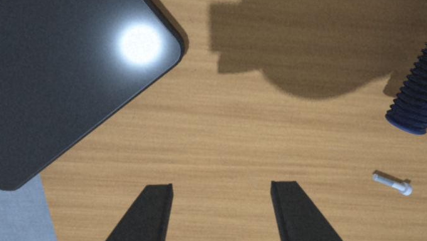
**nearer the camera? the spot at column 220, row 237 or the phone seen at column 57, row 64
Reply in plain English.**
In this photo, of the spot at column 220, row 237 and the phone seen at column 57, row 64, the one closer to the camera is the phone seen at column 57, row 64.

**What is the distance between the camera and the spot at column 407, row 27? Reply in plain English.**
From where the picture was taken, the spot at column 407, row 27 is about 5.4 inches away.

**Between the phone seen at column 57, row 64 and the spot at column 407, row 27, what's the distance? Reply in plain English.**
The distance separating the phone seen at column 57, row 64 and the spot at column 407, row 27 is roughly 6.8 inches.

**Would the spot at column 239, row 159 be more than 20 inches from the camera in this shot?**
No

